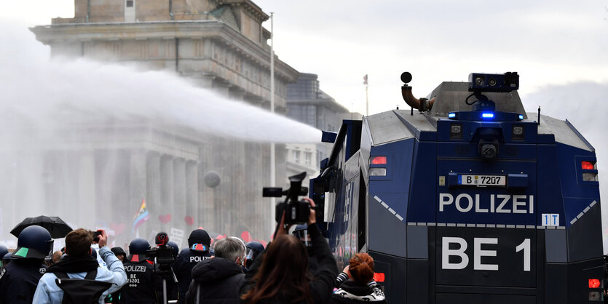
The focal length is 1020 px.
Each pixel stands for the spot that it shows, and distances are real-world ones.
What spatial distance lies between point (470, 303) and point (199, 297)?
345 centimetres

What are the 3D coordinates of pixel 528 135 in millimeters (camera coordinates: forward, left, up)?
(11062, -2445, 178)

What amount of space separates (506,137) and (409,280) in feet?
6.18

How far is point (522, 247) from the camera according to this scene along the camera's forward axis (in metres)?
10.8

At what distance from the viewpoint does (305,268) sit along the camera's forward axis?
6.45 m

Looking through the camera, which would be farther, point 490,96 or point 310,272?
point 490,96

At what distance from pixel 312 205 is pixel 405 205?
163 inches

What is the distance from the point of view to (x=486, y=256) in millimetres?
10828

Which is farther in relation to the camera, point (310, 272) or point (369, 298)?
point (369, 298)

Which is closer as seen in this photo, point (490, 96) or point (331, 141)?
point (490, 96)

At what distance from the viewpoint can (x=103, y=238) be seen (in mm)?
9523

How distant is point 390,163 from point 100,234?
3328mm

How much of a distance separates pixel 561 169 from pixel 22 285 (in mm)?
5709

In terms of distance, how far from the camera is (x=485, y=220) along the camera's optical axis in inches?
428

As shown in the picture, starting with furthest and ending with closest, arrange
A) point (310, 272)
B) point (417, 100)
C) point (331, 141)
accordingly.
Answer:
point (331, 141) > point (417, 100) > point (310, 272)

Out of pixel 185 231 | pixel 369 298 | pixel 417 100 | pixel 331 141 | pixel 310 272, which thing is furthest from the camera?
pixel 185 231

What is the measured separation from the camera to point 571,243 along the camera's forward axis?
1083cm

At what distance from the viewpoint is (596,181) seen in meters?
11.2

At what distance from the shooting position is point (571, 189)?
36.1ft

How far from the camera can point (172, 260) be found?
1216 centimetres

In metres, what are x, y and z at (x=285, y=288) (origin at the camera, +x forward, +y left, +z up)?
(6.39, 0.11, -0.86)

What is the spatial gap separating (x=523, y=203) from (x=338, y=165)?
13.5 ft

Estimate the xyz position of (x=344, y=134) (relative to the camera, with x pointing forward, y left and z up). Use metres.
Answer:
(13.61, -0.55, 0.24)
